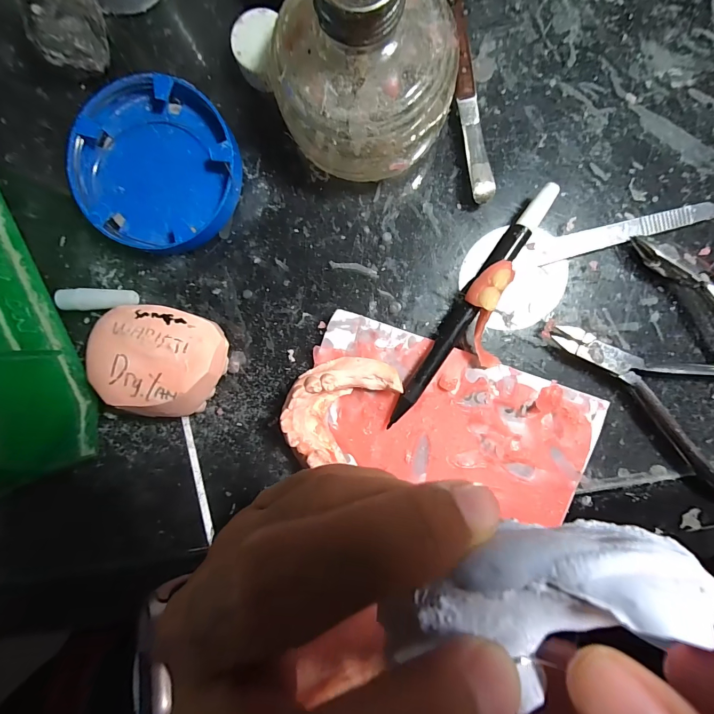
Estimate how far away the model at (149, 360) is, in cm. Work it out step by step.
Edge pixels: (85, 360), (228, 360)
Physical size ≈ 6.9 cm
Size in the image = 228 − 85 = 143 px
Focal length ≈ 370 px
Distance = focal length × physical size / size in the image = 370 × 6.9 / 143 = 17.9 cm
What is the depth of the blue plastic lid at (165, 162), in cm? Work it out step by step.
Edge pixels: (153, 72), (153, 252)
Physical size ≈ 8.8 cm
Size in the image = 252 − 72 = 180 px
Distance = focal length × physical size / size in the image = 370 × 8.8 / 180 = 18.1 cm
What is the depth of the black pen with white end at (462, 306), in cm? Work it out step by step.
Edge pixels: (552, 184), (386, 426)
Physical size ≈ 14.1 cm
Size in the image = √((552 − 386)² + (426 − 184)²) = 293 px
Distance = focal length × physical size / size in the image = 370 × 14.1 / 293 = 17.8 cm
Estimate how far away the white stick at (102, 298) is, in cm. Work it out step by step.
Edge pixels: (53, 299), (140, 299)
Physical size ≈ 4.3 cm
Size in the image = 140 − 53 = 87 px
Distance = focal length × physical size / size in the image = 370 × 4.3 / 87 = 18.3 cm
